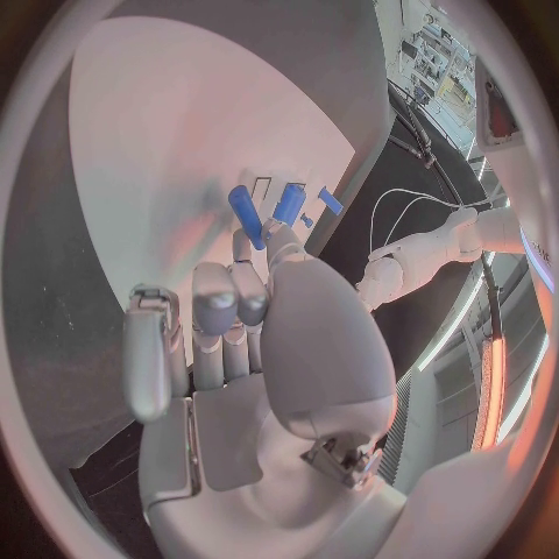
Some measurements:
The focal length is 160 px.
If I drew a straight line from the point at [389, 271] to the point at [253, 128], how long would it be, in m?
0.355 metres

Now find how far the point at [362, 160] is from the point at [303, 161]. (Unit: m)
0.320 metres

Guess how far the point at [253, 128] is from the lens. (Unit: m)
0.091 metres

